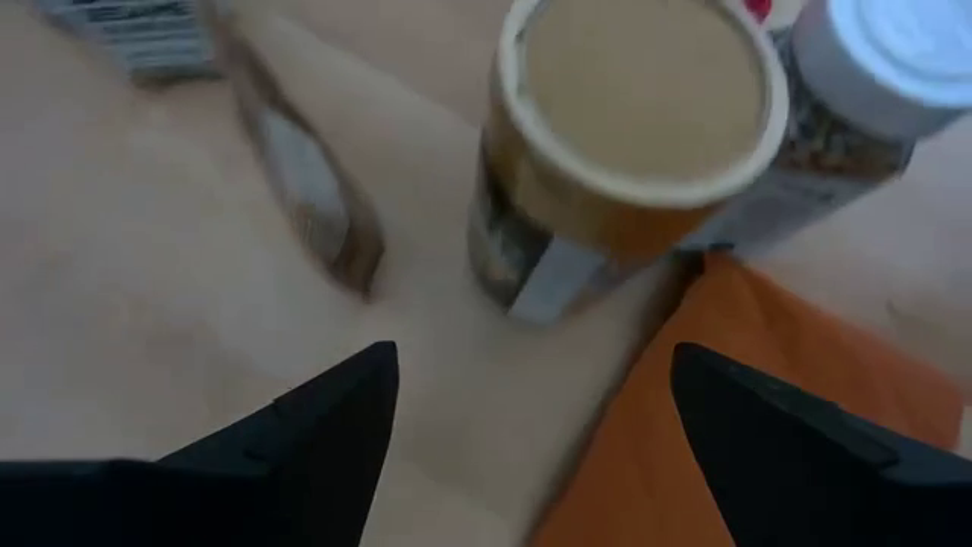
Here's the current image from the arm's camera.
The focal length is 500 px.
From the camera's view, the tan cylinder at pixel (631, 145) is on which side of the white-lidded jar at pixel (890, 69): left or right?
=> left
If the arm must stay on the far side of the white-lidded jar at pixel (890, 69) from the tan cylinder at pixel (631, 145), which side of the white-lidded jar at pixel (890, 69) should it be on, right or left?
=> right
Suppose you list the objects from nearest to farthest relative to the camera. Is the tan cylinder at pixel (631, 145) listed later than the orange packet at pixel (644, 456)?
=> no
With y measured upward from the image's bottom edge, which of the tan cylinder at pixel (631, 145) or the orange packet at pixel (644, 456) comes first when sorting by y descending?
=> the tan cylinder
